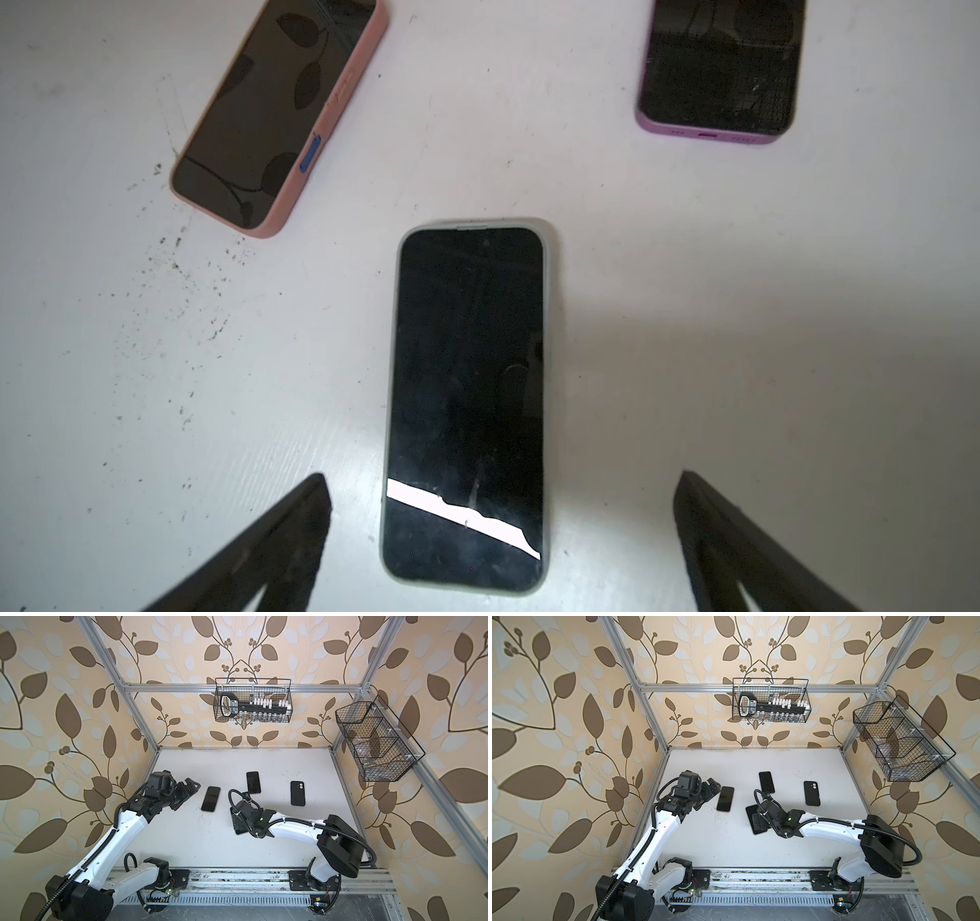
Distance of the spot at pixel <736, 291> from the lens? Measure in inches. Number only.
Answer:
6
How far do you reckon the spot at pixel <209, 521> is from the grey-cased phone at pixel <467, 404>? Measure in inches. Number only.
Answer:
6
Which is the far one, the spot at pixel <351, 235> or the spot at pixel <422, 412>?
Answer:
spot at pixel <351, 235>
Estimate the distance from the camera to the grey-cased phone at pixel <467, 404>. Measure in inches. Number only.
Answer:
6
What is the depth value of the spot at pixel <463, 356>? Measure in inches. Number only.
Answer:
6
Distance between the spot at pixel <463, 356> and the spot at pixel <843, 301> please
Measure in inches. Number only.
Answer:
7
Quick check: how far is the spot at pixel <351, 235> from the spot at pixel <422, 412>? Measure in inches. Number only.
Answer:
4
